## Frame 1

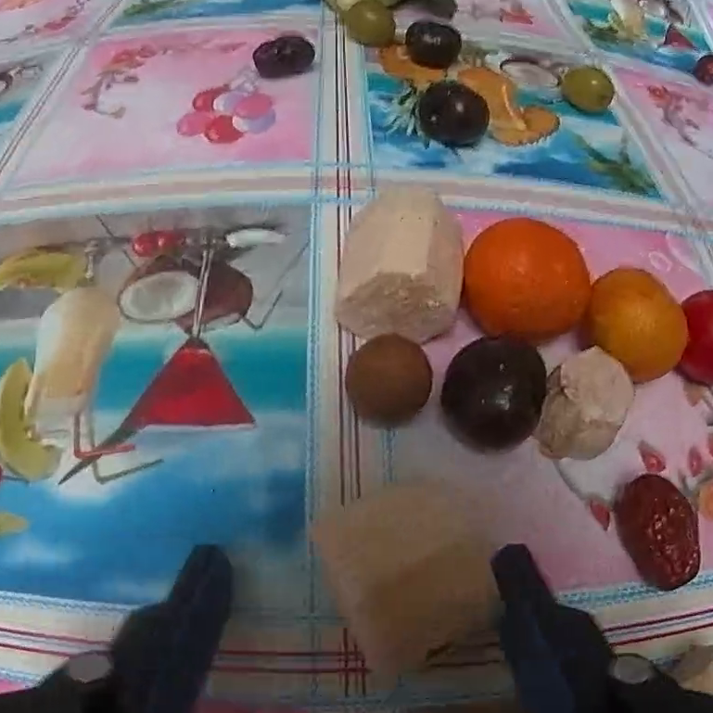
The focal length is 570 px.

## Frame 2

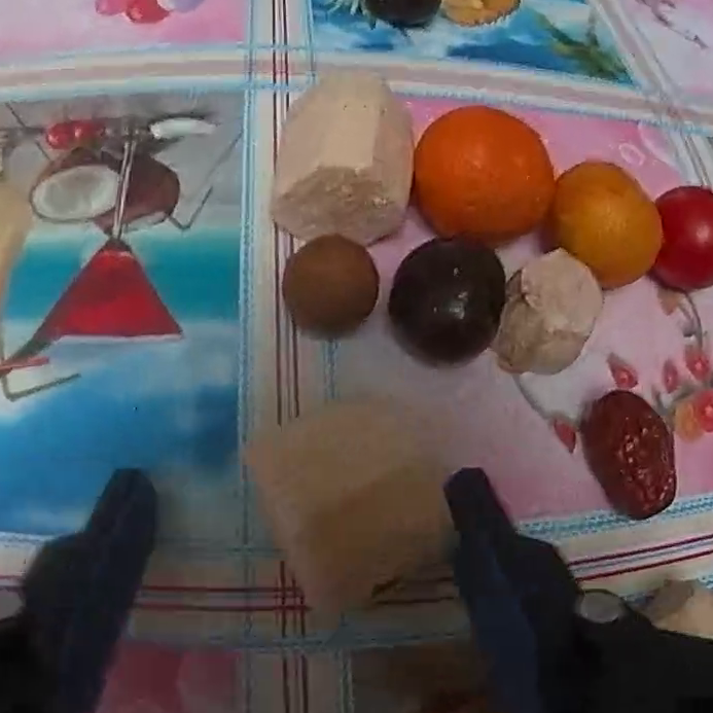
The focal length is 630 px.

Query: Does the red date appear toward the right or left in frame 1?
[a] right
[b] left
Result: [a]
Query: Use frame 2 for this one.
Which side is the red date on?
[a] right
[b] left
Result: [a]
